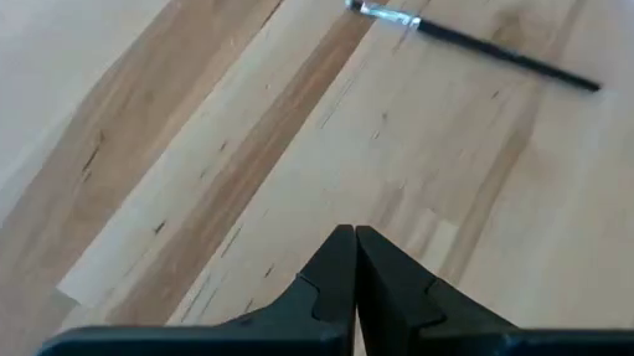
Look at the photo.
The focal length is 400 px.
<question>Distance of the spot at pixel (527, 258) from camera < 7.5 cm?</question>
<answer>nope</answer>
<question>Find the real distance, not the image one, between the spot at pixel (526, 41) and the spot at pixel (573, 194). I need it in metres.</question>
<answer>0.085 m</answer>
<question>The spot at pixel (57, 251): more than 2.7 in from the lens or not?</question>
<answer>yep</answer>
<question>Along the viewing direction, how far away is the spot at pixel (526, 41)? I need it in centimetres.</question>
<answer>21.4 cm</answer>
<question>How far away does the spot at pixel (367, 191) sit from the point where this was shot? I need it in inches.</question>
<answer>7.2 in</answer>
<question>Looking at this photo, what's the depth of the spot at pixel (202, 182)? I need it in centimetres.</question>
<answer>17.5 cm</answer>
